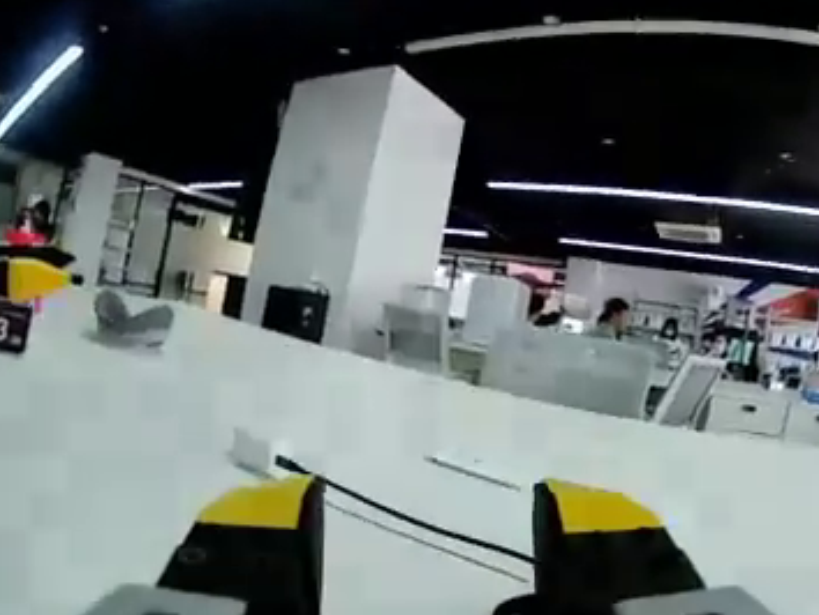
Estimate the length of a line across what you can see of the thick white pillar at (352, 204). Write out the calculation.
Physical size ≈ 144.0 cm
Edge pixels: (267, 187), (444, 223)
Size in pixels = √((444 - 267)² + (223 - 187)²) = 181 px
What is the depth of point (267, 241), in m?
3.608
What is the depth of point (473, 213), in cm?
550.2
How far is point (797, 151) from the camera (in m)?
3.088
